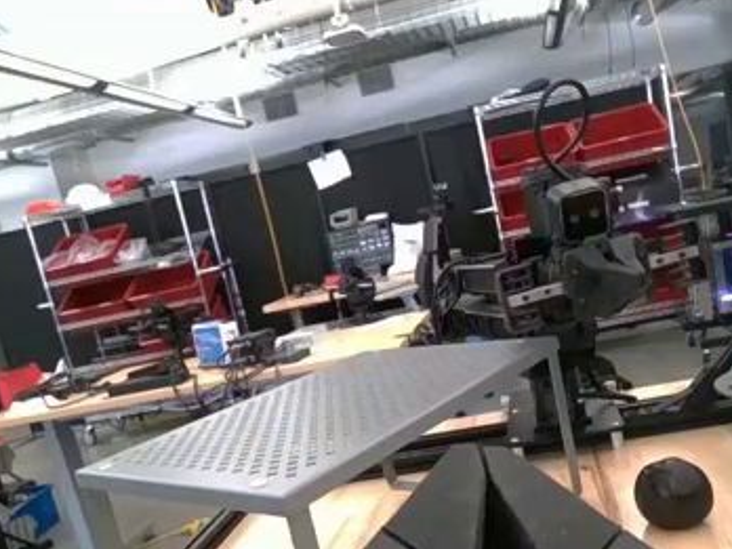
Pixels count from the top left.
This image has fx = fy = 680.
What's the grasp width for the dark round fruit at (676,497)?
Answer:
About 5.6 centimeters.
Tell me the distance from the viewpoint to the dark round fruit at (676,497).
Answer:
Estimated at 52.2 centimeters.
